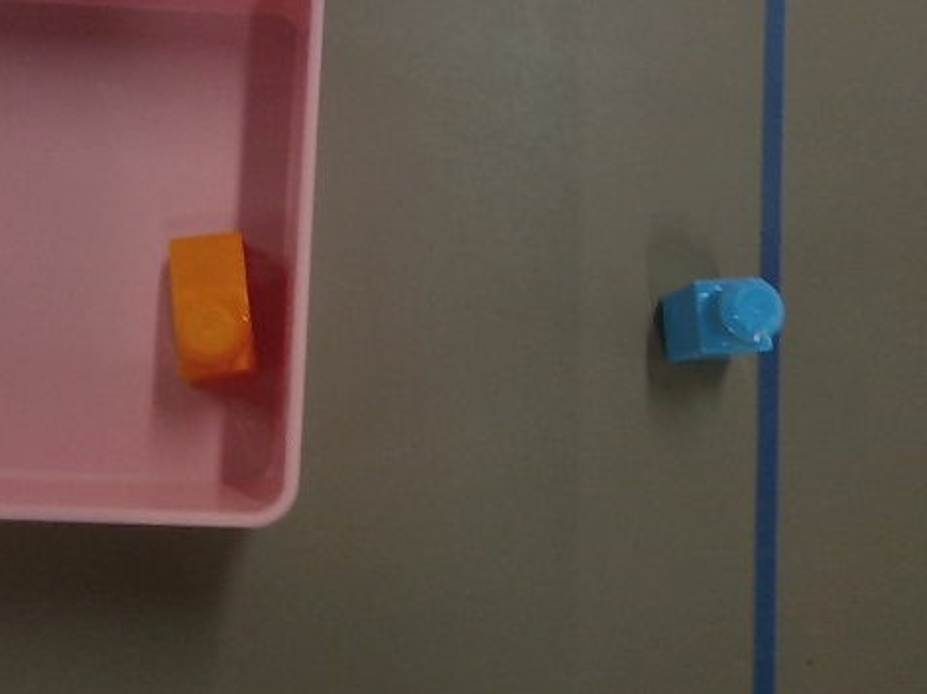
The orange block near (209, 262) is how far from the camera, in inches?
15.1 in.
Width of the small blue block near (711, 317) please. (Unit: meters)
It's about 0.033 m across.
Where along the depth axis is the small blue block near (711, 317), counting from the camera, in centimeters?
38.1 cm or so.
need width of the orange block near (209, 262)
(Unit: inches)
Roughly 1.2 in.
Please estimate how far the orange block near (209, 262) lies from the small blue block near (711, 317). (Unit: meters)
It's about 0.212 m.
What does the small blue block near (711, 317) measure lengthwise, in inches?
Probably 2.1 in.
